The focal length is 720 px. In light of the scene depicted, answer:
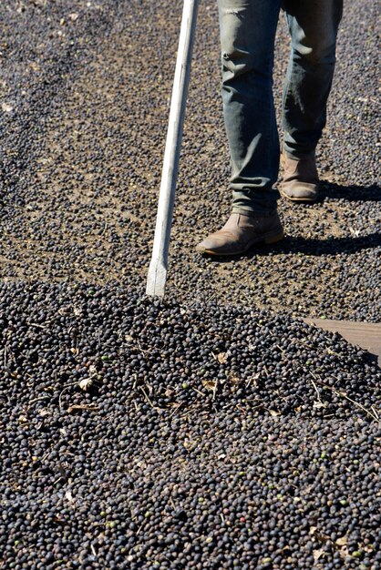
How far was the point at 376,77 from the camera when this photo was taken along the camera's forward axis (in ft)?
20.9

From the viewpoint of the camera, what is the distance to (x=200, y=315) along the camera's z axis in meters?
3.33

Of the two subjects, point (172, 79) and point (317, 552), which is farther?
point (172, 79)

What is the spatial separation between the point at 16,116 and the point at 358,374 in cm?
377

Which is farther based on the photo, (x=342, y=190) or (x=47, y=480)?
(x=342, y=190)

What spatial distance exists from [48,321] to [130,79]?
3701 mm

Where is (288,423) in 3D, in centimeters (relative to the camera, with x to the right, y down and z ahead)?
(40, 57, 294)

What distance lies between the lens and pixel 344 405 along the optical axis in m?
3.04

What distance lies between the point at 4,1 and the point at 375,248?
5.74m

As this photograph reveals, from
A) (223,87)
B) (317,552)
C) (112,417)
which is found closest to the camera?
(317,552)

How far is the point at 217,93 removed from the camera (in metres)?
6.28

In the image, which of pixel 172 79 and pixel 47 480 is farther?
pixel 172 79

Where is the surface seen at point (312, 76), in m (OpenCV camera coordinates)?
(0.72, -1.24, 4.29)

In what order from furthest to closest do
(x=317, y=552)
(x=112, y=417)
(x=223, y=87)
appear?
(x=223, y=87), (x=112, y=417), (x=317, y=552)

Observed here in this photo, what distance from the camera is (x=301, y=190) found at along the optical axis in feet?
15.4

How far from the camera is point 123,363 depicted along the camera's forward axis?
10.4 ft

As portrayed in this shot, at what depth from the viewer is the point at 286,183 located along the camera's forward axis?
4.77 metres

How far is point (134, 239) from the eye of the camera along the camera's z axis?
4.37 metres

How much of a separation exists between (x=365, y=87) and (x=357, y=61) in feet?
1.96

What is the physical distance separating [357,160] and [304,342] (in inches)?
93.5

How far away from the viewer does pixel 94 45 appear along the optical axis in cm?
703

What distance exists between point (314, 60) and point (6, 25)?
14.2 ft

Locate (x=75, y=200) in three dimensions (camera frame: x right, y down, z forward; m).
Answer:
(-0.76, -0.56, 4.75)
